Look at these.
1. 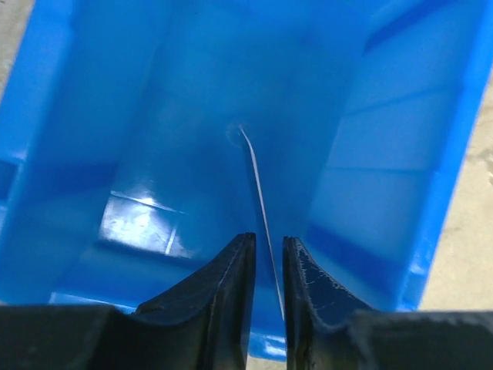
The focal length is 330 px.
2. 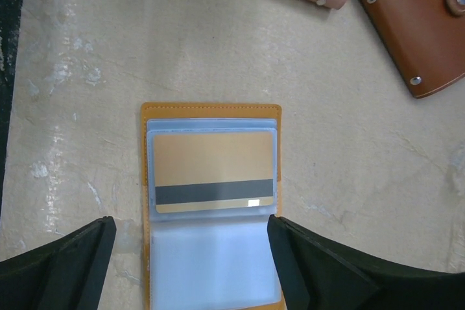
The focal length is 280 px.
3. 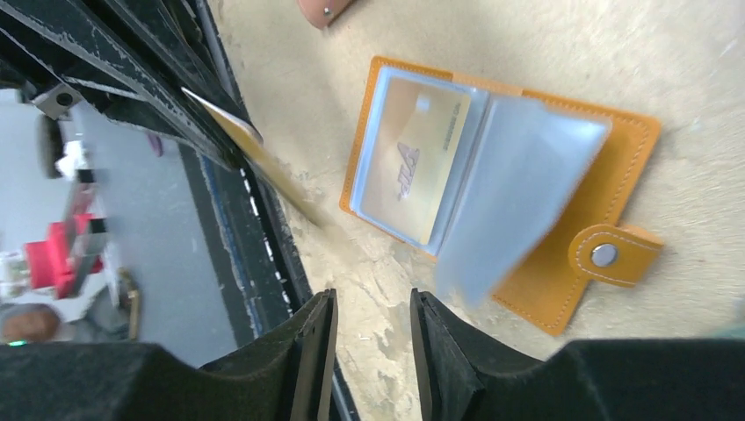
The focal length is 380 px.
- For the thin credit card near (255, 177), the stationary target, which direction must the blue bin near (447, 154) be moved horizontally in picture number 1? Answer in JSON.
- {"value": "left"}
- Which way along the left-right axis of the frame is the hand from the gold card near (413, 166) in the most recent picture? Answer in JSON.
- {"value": "left"}
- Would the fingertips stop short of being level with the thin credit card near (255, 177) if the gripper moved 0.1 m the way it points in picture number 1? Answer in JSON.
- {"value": false}
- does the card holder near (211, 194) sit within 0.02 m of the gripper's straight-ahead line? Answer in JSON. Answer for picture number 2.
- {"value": false}
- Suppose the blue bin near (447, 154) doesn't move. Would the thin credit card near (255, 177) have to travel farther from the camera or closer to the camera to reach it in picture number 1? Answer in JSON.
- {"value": "closer"}
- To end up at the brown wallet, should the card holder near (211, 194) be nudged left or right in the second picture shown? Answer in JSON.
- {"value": "right"}
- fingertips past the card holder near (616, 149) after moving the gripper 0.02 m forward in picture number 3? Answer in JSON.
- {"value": false}
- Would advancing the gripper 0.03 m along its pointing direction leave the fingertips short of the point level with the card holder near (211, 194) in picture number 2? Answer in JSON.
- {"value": true}
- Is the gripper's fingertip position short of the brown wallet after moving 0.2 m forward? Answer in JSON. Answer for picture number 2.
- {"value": false}
